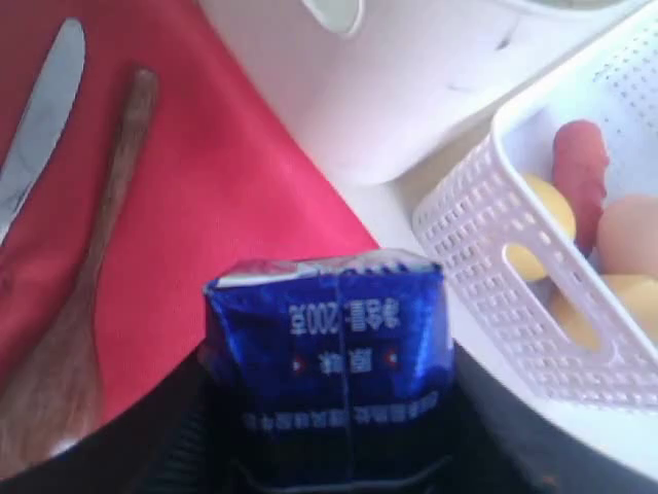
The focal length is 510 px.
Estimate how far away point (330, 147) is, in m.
0.232
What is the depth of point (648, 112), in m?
0.338
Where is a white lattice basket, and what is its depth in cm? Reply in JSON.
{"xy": [514, 256], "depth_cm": 22.1}
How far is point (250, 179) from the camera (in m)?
0.241
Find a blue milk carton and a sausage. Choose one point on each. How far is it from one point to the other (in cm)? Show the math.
Blue milk carton: pixel (329, 340), depth: about 8.1 cm
Sausage: pixel (580, 169), depth: about 28.0 cm
Gap in the image plane: about 14.7 cm
Depth gap = 28.0 - 8.1 = 19.9 cm
Total distance = sqrt(gap in the image plane^2 + depth gap^2) = sqrt(14.7^2 + 19.9^2) = 24.7 cm
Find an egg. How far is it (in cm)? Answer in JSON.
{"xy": [628, 233], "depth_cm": 25.6}
